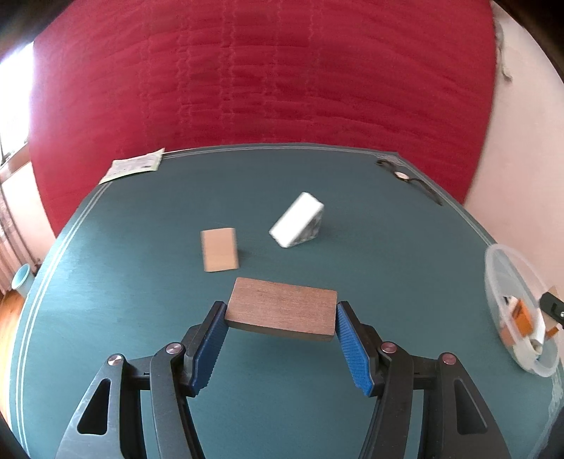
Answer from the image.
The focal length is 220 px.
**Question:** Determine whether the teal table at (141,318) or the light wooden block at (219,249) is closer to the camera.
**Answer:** The teal table is in front.

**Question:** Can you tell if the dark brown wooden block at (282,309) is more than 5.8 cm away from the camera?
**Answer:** Yes.

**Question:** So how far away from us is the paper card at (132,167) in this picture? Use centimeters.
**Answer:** Looks like 35.7 cm.

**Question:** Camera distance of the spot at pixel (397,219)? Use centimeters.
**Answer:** Depth: 28.6 cm.

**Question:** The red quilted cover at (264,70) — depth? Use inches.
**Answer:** I'd say 14.6 in.

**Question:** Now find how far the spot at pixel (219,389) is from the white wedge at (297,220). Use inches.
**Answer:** Estimated: 6.8 in.

